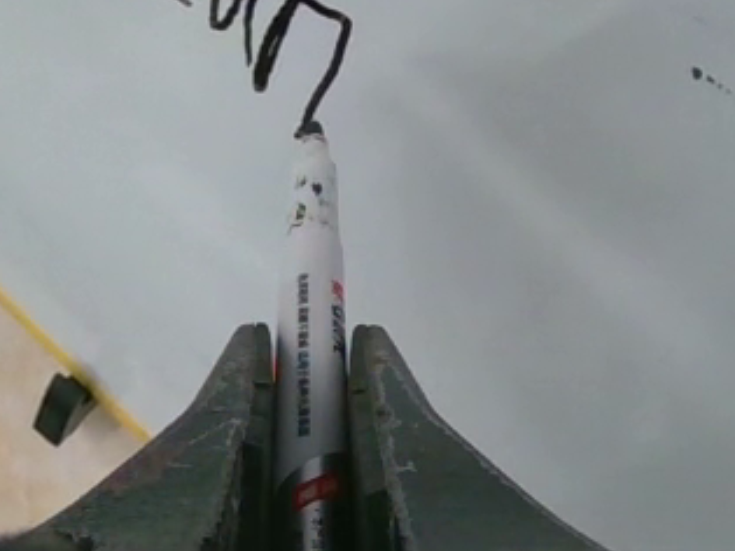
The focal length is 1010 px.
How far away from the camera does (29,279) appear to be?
376mm

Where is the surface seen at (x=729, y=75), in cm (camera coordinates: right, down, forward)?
(6.2, -3.4, 17.1)

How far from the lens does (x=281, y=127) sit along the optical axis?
0.794 feet

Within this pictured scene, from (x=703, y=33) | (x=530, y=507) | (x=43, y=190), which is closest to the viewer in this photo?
(x=530, y=507)

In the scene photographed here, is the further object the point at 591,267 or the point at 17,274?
the point at 17,274

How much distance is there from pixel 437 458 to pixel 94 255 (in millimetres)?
261

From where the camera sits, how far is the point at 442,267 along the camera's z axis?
233mm

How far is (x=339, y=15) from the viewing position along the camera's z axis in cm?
21.1

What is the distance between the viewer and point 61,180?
0.320 m

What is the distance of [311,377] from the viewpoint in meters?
0.119

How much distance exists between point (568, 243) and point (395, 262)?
0.045 metres

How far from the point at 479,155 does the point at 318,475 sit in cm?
11.4

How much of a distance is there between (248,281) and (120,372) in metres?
0.108

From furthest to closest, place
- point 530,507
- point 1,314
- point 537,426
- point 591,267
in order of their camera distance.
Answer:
point 1,314
point 537,426
point 591,267
point 530,507

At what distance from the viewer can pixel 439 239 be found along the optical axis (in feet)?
0.751

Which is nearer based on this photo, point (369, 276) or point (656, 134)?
point (656, 134)

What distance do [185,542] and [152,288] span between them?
0.255 meters

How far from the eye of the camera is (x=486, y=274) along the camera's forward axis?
22.9 cm

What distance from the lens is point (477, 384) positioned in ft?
0.813

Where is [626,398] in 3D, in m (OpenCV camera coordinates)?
(0.058, 0.027, 0.232)

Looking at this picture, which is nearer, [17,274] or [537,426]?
[537,426]

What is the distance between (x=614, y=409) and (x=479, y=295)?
4.0 cm

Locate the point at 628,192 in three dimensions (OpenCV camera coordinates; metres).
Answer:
(0.051, -0.016, 0.196)
